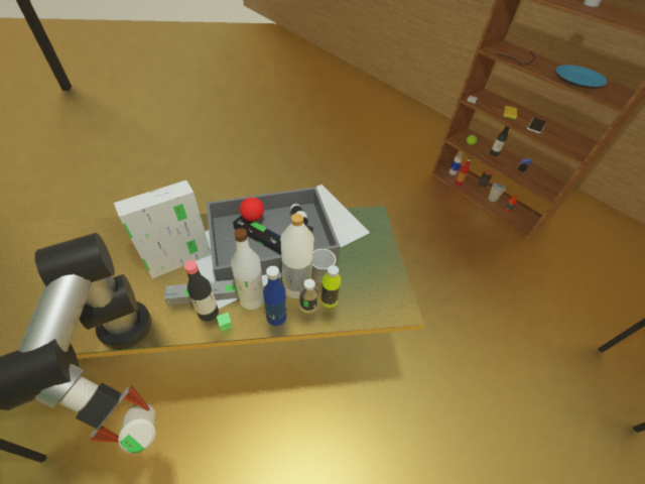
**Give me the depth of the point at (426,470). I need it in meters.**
1.46

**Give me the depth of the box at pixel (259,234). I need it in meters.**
1.20

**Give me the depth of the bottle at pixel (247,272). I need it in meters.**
0.92

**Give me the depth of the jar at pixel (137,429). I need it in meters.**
0.72

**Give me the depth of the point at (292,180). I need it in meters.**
2.61

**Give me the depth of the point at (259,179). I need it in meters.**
2.59

